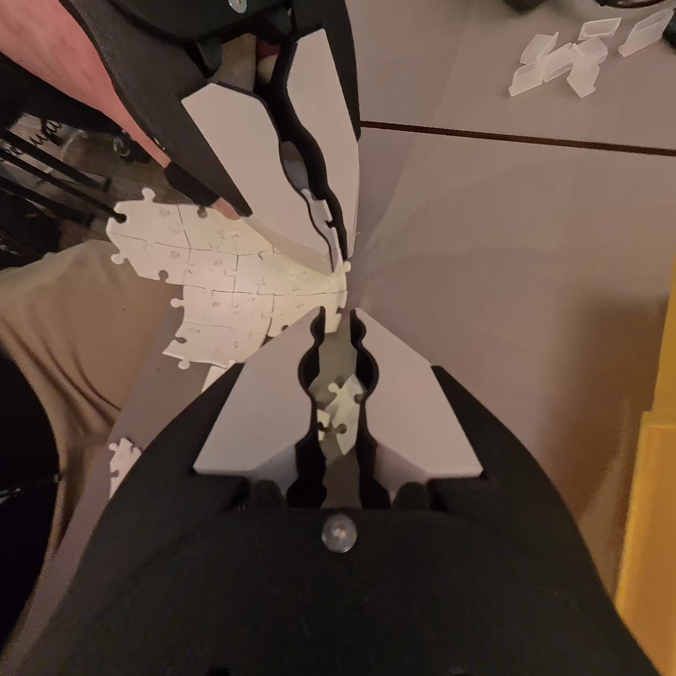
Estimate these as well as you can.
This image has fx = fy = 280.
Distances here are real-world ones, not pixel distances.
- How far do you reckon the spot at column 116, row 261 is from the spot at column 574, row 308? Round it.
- 9 in.
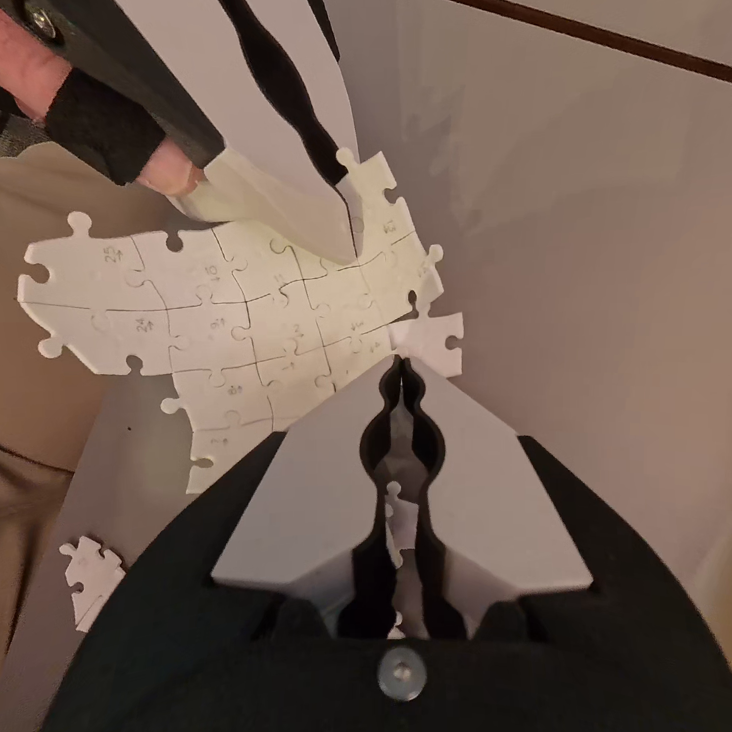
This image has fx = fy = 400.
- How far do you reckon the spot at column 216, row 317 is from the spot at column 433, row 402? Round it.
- 4 in.
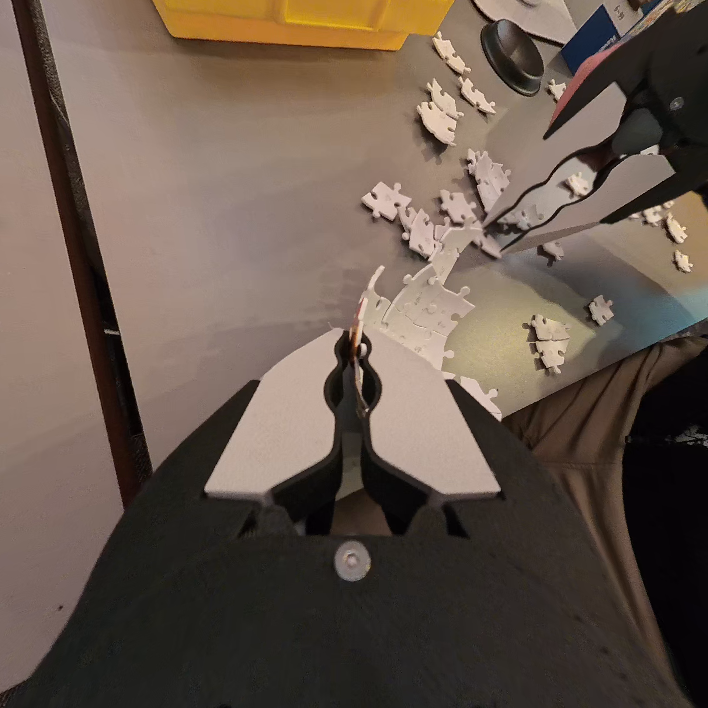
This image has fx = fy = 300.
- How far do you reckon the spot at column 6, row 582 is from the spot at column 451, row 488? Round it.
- 7 in.
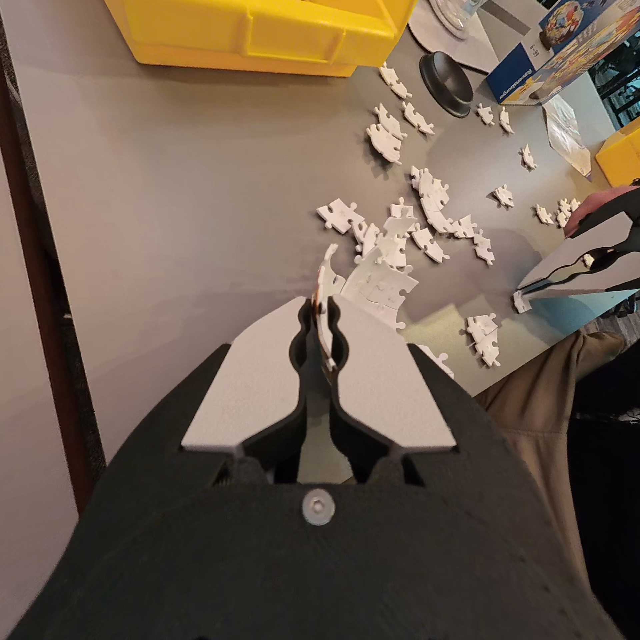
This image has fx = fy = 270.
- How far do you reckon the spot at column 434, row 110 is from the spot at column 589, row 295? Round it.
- 14 in.
